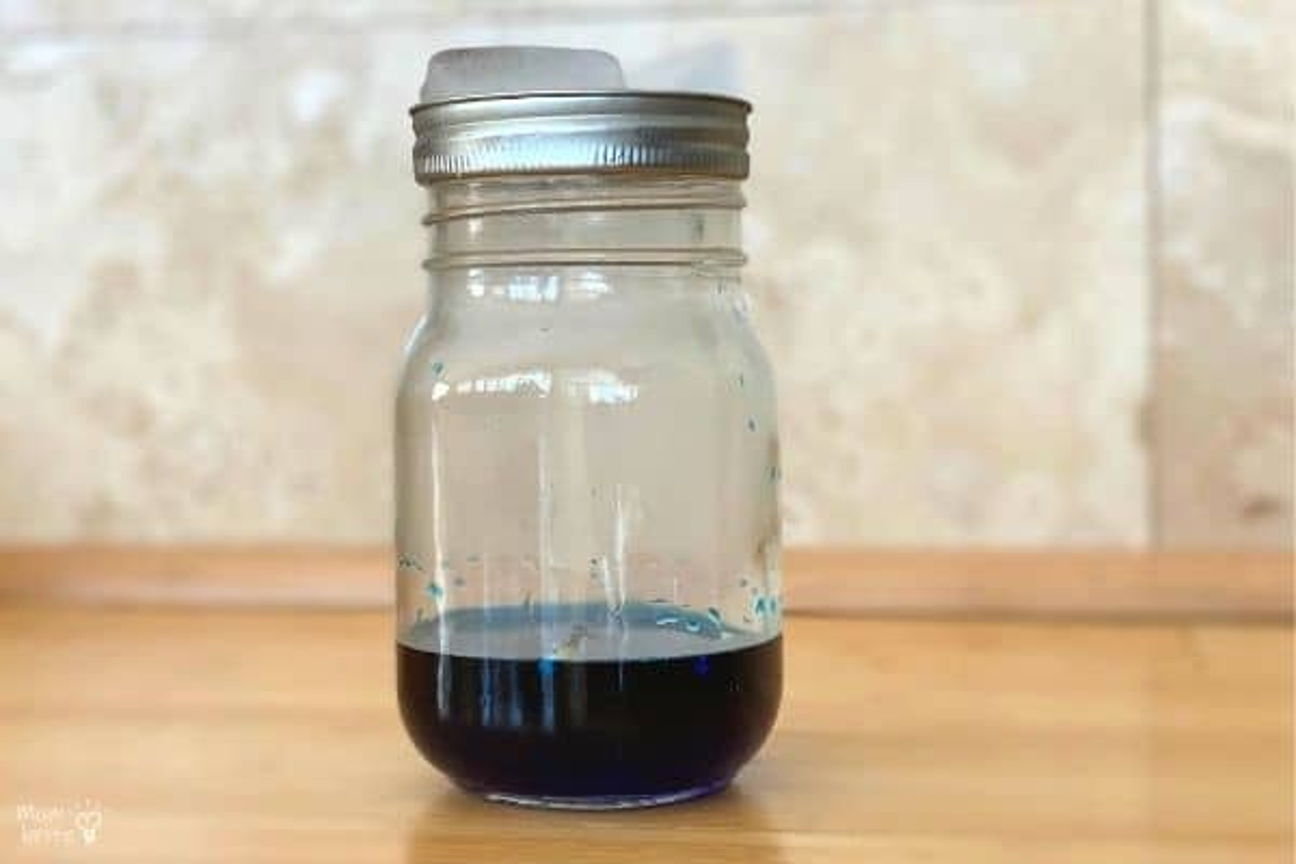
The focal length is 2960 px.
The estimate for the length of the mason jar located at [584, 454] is 14.8 centimeters.
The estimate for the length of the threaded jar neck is 6.5 centimeters.
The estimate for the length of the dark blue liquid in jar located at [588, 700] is 7.5 centimeters.
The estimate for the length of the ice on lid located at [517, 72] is 4.1 centimeters.
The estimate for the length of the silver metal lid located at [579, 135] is 6.5 centimeters.
